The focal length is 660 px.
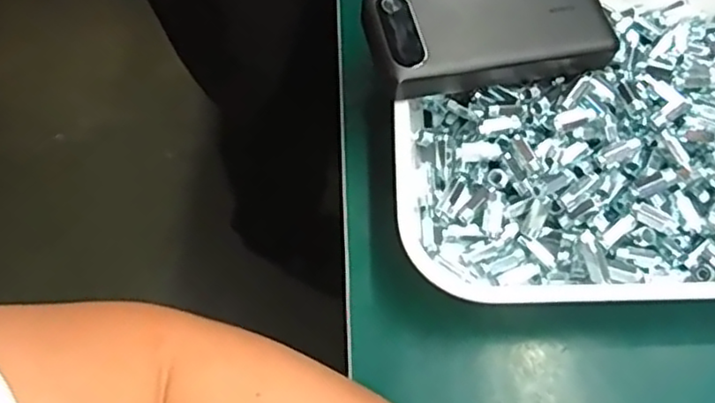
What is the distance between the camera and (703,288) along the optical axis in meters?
0.352

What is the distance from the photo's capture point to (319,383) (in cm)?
30.9

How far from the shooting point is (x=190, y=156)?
131.8cm

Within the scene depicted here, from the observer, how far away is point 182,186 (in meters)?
1.304

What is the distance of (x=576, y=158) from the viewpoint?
0.398 metres

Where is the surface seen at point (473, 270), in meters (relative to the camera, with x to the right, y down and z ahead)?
(0.070, 0.041, 0.389)

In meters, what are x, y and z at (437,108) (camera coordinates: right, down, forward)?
(0.055, -0.063, 0.445)

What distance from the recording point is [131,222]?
4.287ft

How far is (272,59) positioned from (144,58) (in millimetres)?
859

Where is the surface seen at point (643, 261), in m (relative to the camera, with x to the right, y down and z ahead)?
(0.169, 0.035, 0.377)

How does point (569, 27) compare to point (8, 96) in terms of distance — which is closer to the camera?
point (569, 27)

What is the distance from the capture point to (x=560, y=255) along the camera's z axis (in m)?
0.391

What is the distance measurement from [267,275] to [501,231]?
33.73 inches

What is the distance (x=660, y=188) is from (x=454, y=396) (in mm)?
174

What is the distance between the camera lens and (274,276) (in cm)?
120.7

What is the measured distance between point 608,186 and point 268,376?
0.746 ft

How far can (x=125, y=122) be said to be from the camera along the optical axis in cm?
137.1

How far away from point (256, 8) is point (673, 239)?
1.328ft

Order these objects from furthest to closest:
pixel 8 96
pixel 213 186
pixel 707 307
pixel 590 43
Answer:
pixel 8 96, pixel 213 186, pixel 590 43, pixel 707 307

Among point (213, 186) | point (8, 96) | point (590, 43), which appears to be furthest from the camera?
point (8, 96)

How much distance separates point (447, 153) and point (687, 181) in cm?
14.7

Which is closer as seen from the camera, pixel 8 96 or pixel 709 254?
pixel 709 254
